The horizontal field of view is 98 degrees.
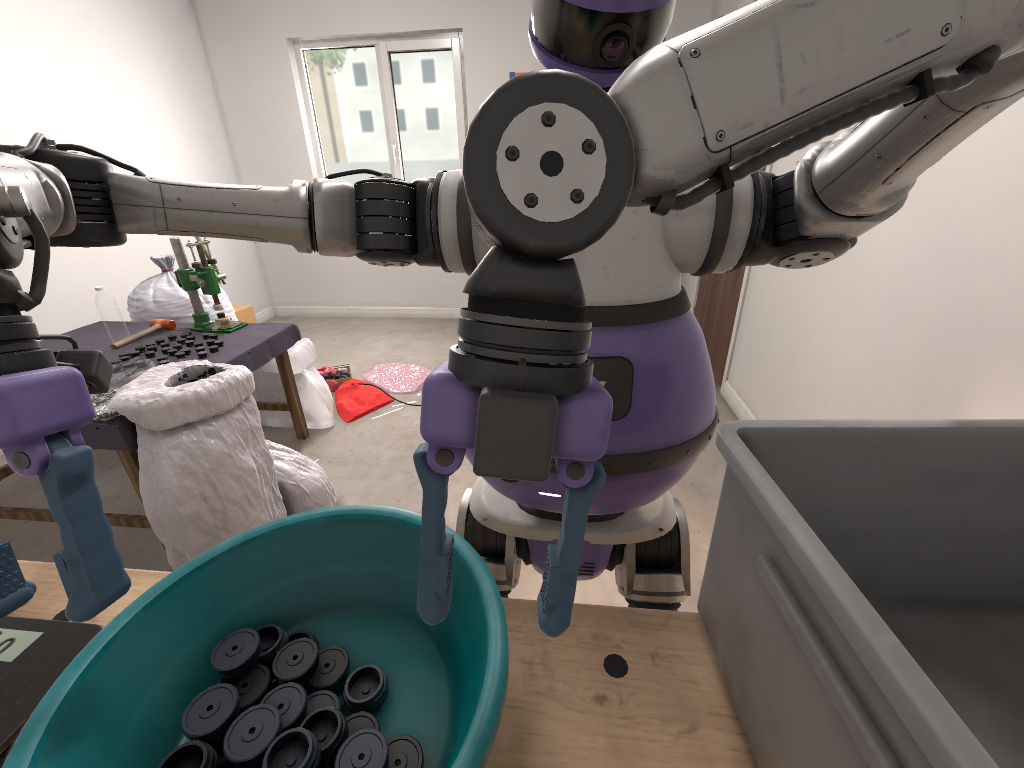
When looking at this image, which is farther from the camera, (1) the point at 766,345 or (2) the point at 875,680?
(1) the point at 766,345

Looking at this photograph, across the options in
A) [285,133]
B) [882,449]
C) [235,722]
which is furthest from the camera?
[285,133]

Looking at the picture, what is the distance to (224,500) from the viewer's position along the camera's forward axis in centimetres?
137.6

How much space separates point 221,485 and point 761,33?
5.302 feet

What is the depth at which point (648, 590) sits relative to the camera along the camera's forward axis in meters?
0.829

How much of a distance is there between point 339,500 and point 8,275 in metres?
1.771

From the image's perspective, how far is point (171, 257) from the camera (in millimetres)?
2262

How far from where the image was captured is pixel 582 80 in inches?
6.36

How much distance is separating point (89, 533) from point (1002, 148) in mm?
1652

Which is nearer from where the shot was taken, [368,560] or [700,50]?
[700,50]

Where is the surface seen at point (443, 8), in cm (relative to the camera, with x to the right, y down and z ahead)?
(-48.4, -265.1, 313.1)

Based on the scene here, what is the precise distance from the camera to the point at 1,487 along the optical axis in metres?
1.981

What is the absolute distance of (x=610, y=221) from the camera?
0.568 feet

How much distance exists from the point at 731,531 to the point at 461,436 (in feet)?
0.744

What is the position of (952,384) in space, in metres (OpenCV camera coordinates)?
(1.102, 0.001, 1.109)

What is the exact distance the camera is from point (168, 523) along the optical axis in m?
1.332

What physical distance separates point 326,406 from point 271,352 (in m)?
0.474

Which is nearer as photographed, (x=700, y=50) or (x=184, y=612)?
(x=700, y=50)

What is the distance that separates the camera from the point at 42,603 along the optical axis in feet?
1.333

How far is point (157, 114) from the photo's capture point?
302.6 centimetres

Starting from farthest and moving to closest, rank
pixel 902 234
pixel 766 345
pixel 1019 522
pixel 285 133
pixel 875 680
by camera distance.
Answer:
1. pixel 285 133
2. pixel 766 345
3. pixel 902 234
4. pixel 1019 522
5. pixel 875 680

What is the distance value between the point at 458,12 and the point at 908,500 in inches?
155.64

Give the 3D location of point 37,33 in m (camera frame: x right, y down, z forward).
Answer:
(-2.493, -1.841, 2.329)
